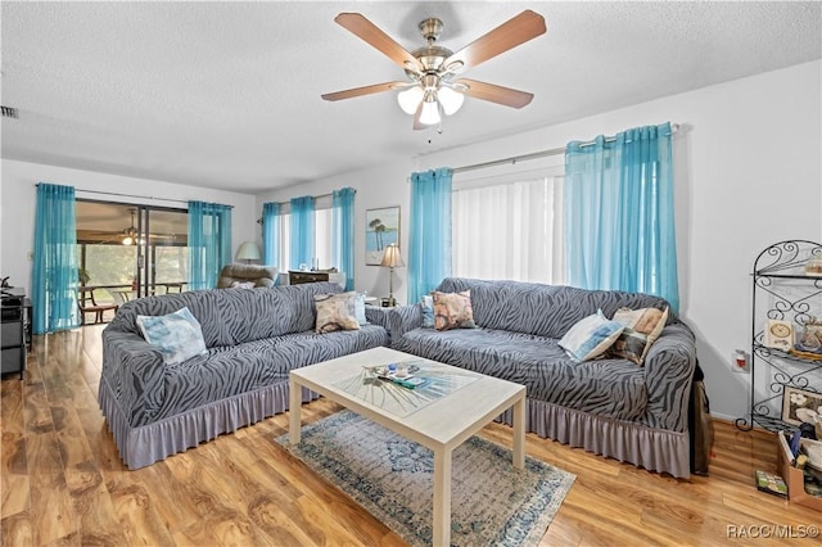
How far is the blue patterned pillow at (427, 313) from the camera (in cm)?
333.9
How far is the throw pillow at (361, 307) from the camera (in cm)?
341.1
